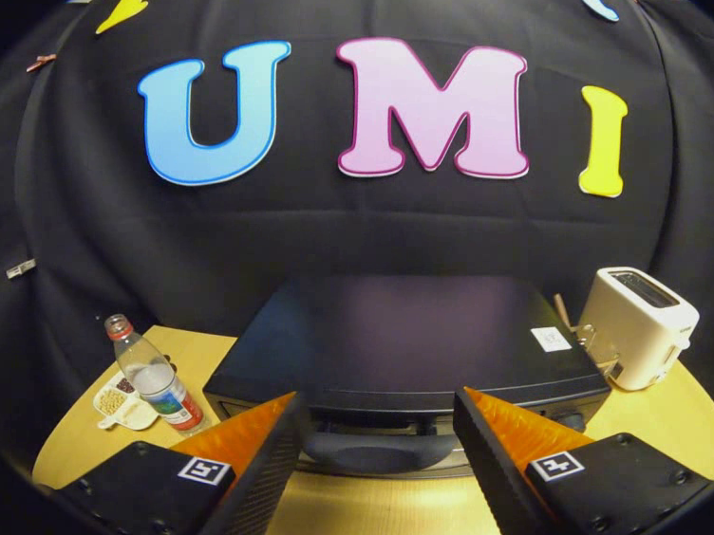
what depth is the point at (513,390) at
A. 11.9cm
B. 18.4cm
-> B. 18.4cm
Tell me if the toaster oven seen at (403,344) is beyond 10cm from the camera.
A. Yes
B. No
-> A. Yes
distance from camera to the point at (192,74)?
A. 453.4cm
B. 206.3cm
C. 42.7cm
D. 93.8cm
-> C. 42.7cm
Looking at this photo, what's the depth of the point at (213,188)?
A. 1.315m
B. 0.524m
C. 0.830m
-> B. 0.524m
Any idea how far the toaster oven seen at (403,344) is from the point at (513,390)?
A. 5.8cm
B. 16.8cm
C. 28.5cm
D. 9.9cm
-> D. 9.9cm
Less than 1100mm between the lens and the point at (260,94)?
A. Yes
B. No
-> A. Yes
